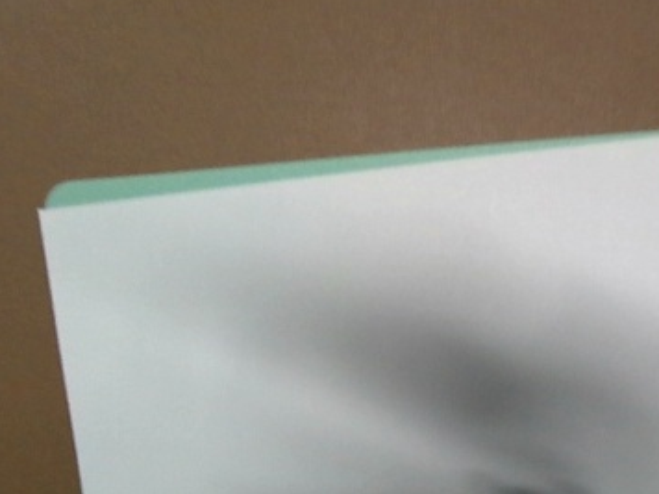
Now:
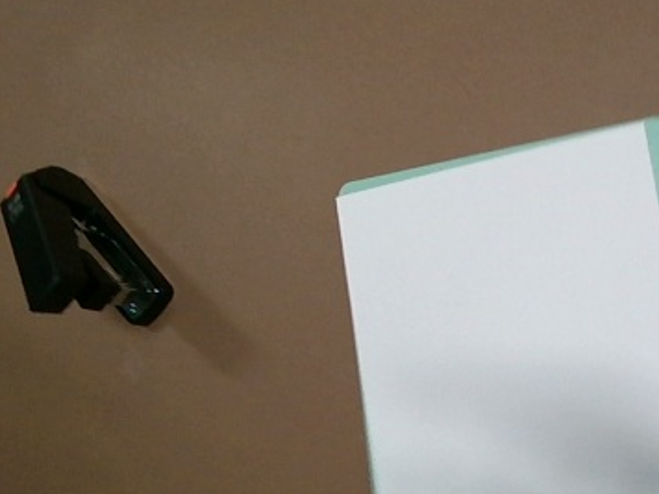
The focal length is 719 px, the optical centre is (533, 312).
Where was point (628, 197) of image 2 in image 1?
[632, 274]
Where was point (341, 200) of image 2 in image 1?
[48, 215]
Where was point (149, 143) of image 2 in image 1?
out of view
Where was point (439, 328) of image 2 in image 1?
[258, 488]
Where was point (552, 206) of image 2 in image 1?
[489, 277]
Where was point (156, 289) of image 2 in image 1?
out of view
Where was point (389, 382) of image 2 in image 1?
out of view
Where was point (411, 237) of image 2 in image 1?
[204, 310]
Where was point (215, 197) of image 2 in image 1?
out of view
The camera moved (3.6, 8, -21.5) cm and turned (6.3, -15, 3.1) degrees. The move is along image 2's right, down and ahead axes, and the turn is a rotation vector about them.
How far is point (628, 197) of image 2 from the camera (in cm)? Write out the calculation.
Same point in image 1: (632, 274)
Lens distortion: small
With the camera's turn undone = (632, 274) rotated by (-6.3, 15, -3.1) degrees = (836, 343)
Disparity in x = 836 - 628 = 208 px
Pixels from centre = 836 - 533 = 303 px
Depth = (focal length * move right - pixels from centre * move ahead) / disparity = (719 * 3.6 - 303 * (-21.5)) / 208 = (2588.4 - (-6514.5)) / 208 = 9102.9 / 208 = 43.8 cm
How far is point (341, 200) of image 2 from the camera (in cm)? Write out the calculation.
Same point in image 1: (48, 215)
Lens distortion: small
With the camera's turn undone = (48, 215) rotated by (-6.3, 15, -3.1) degrees = (286, 320)
Disparity in y = 320 - 200 = 120 px
Pixels from centre = 320 - 312 = 8 px
Depth = (focal length * move down - pixels from centre * move ahead) / disparity = (719 * 8 - 8 * (-21.5)) / 120 = (5752 - (-172)) / 120 = 5924 / 120 = 49.4 cm
